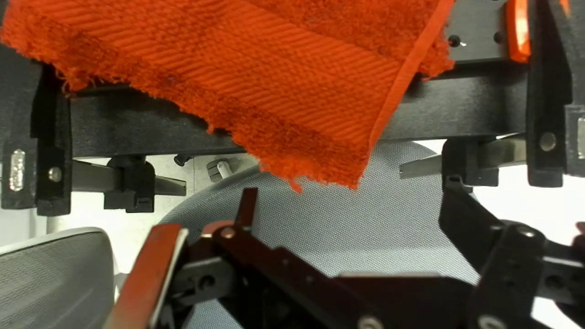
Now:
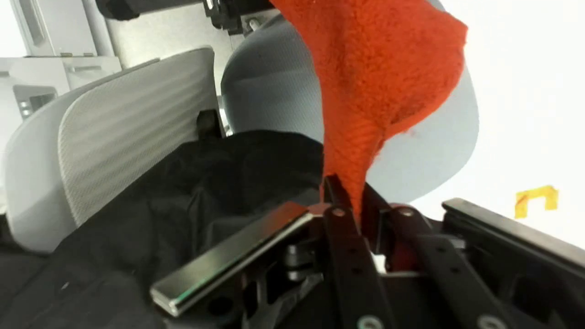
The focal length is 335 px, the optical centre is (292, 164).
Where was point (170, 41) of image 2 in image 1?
hidden
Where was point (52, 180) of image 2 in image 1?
out of view
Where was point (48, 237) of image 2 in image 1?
out of view
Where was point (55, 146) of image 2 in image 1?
out of view
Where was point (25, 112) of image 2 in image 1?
out of view
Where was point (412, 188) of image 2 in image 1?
out of view
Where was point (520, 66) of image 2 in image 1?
hidden
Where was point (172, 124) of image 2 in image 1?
out of view
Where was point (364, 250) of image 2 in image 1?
on the gripper
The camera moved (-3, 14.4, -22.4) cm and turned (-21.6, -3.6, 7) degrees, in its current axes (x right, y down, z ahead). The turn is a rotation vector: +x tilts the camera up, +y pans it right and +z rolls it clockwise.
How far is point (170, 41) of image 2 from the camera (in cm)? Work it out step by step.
Same point in image 1: hidden, so can't triangulate
Estimated depth ≈ 114.1 cm
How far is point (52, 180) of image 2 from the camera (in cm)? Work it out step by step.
Same point in image 1: out of view, so can't triangulate
Estimated depth ≈ 31.0 cm
